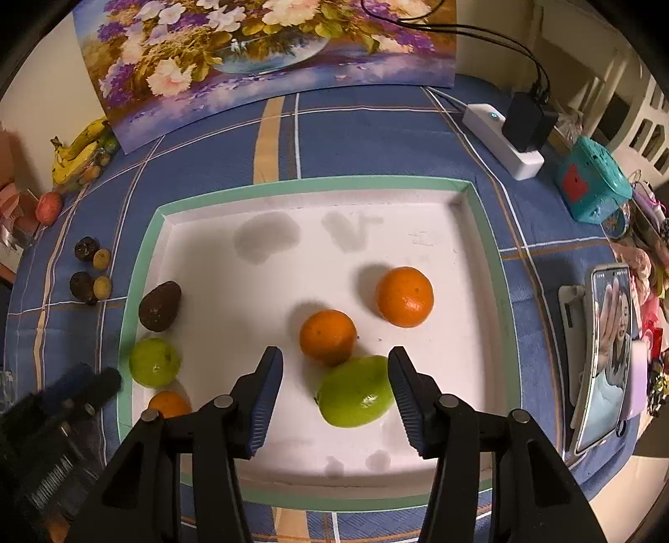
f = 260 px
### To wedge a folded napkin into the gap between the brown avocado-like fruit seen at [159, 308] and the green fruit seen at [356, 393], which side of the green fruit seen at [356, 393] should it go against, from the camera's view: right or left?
left

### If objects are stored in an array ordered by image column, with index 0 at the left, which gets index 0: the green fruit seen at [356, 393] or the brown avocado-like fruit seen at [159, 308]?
the brown avocado-like fruit

